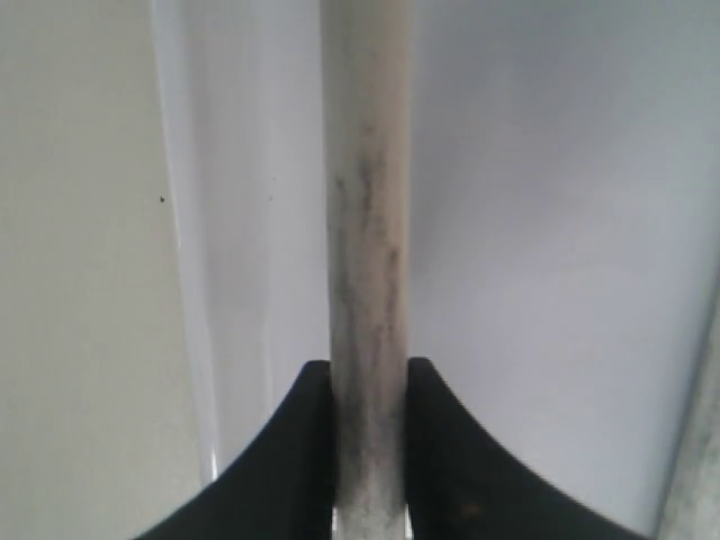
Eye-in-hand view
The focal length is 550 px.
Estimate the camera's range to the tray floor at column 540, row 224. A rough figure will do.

Roughly 13 cm from the viewpoint.

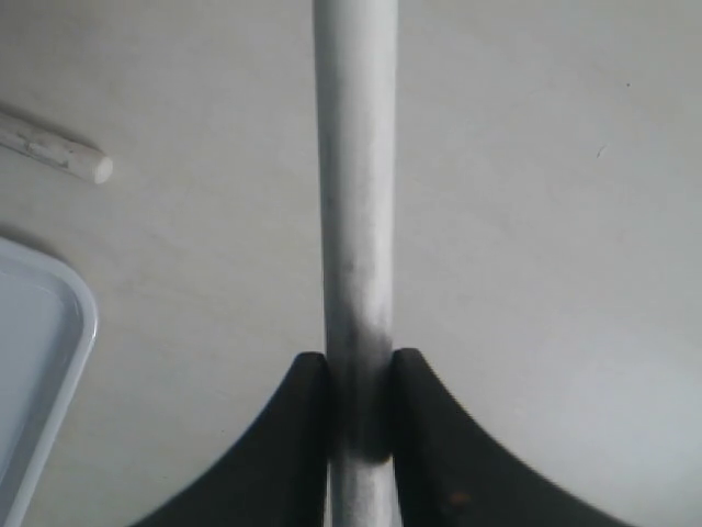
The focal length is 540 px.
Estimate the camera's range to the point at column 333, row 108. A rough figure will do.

Roughly 9 cm from the viewpoint.

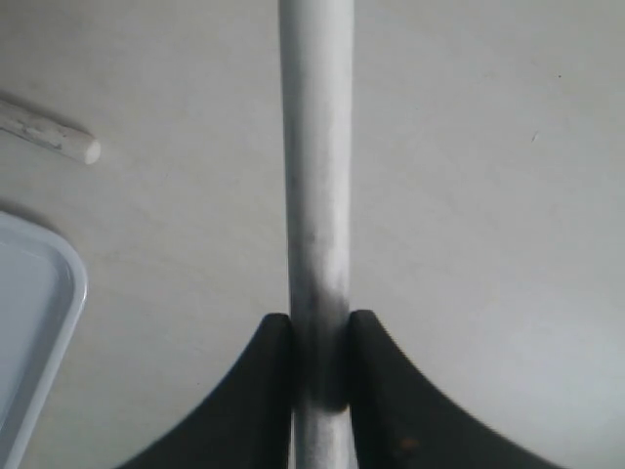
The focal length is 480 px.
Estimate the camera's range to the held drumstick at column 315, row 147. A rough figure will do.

Roughly 9 cm from the viewpoint.

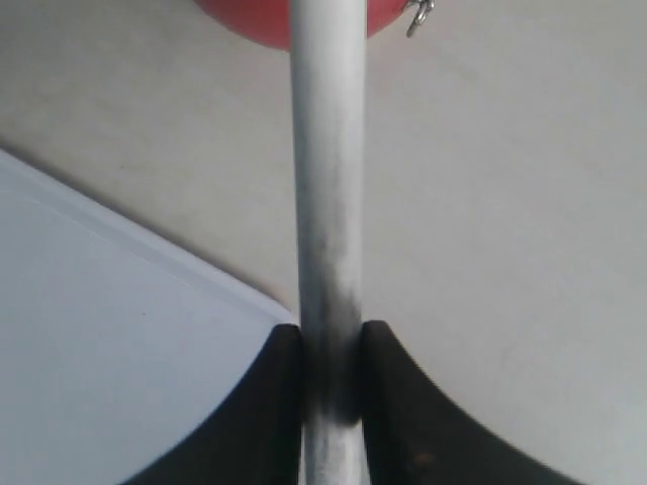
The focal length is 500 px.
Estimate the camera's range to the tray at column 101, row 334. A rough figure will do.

Roughly 28 cm from the viewpoint.

